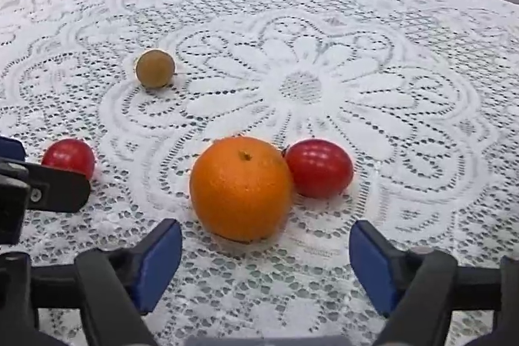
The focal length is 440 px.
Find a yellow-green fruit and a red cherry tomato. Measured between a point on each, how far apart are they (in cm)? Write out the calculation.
Yellow-green fruit: at (154, 66), depth ≈ 28.0 cm
Red cherry tomato: at (321, 167), depth ≈ 20.7 cm
Difference across the image ≈ 11.4 cm
Depth difference = 28.0 − 20.7 = 7.3 cm
Distance = √(difference across the image² + depth difference²) = √(11.4² + 7.3²) = 13.5 cm
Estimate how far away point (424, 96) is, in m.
0.30
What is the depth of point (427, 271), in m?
0.08
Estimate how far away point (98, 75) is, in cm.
30.2
